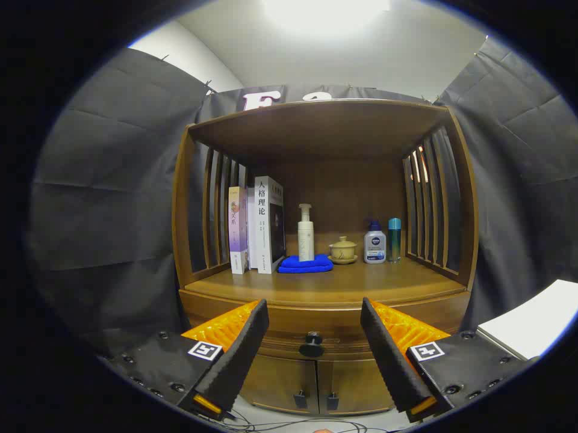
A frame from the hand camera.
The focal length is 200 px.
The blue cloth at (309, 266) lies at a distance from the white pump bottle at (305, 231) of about 11.5 centimeters.
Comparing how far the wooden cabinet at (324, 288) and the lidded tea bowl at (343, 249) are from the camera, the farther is the lidded tea bowl.
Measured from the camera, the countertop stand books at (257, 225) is 46.8 centimeters away.
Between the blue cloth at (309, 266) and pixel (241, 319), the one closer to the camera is pixel (241, 319).
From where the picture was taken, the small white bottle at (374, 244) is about 49.1 centimeters away.
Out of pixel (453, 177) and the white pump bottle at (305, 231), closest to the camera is the white pump bottle at (305, 231).
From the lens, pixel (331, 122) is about 37.7 centimeters away.
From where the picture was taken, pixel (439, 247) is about 33.9 centimeters away.
